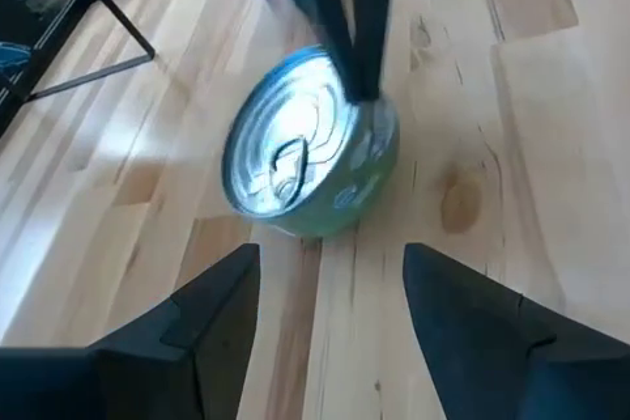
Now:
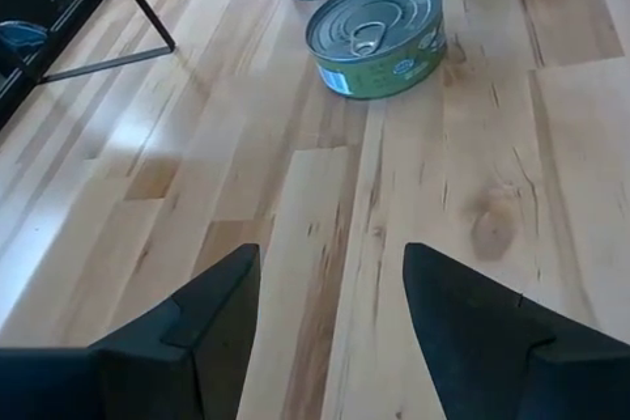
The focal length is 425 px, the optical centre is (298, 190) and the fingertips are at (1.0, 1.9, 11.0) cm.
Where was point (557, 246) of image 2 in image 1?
[520, 213]
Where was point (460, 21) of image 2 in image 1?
[423, 4]
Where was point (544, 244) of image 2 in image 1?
[508, 212]
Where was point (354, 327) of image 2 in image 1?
[333, 311]
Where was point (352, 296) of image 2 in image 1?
[330, 281]
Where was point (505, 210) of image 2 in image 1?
[470, 181]
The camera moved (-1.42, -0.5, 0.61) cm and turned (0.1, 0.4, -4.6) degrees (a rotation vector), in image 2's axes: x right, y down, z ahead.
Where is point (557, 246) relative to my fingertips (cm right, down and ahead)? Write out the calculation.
Match in image 1: (520, 213)
Lens distortion: small
Corrected for the turn = (520, 213) rotated by (-0.1, -0.4, 4.6) degrees = (514, 231)
Parallax in x = 514 - 557 = -43 px
Pixels from centre = 514 - 298 = 216 px
Depth = (focal length * move right - pixels from centre * move ahead) / parallax = (425 * (-1.42) - 216 * 0.61) / (-43) = (-603.5 - 131.76) / (-43) = -735.26 / (-43) = 17.1 cm
Right of the camera = (x - centre x) * depth / focal length = (557 - 298) * 17.1 / 425 = 10.4 cm
Down from the camera = (y - centre y) * depth / focal length = (246 - 190) * 17.1 / 425 = 2.3 cm
Offset = (right, down, depth) - fingertips = (10.4, 2.3, 17.1) - (1.0, 1.9, 11.0) = (9.4, 0.4, 6.1) cm
Would closing now pinch that exact spot? no
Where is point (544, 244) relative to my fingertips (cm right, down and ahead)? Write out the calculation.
Match in image 1: (508, 212)
Lens distortion: small
Corrected for the turn = (508, 212) rotated by (-0.1, -0.4, 4.6) degrees = (502, 229)
Parallax in x = 502 - 544 = -42 px
Pixels from centre = 502 - 298 = 204 px
Depth = (focal length * move right - pixels from centre * move ahead) / parallax = (425 * (-1.42) - 204 * 0.61) / (-42) = (-603.5 - 124.44) / (-42) = -727.94 / (-42) = 17.3 cm
Right of the camera = (x - centre x) * depth / focal length = (544 - 298) * 17.3 / 425 = 10.0 cm
Down from the camera = (y - centre y) * depth / focal length = (244 - 190) * 17.3 / 425 = 2.2 cm
Offset = (right, down, depth) - fingertips = (10.0, 2.2, 17.3) - (1.0, 1.9, 11.0) = (9.0, 0.3, 6.3) cm
Would closing now pinch that exact spot? no
